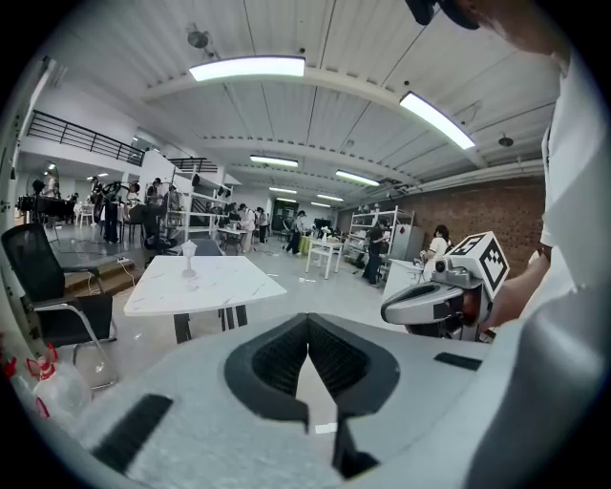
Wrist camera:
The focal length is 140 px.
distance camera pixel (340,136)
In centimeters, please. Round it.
About 234 cm.

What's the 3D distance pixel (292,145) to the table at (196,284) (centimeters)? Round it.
About 333 cm.

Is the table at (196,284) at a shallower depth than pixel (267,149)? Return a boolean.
True

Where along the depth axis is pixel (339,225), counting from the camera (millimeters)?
About 5960 mm.

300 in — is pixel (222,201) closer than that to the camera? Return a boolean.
True

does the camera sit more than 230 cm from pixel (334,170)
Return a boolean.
True

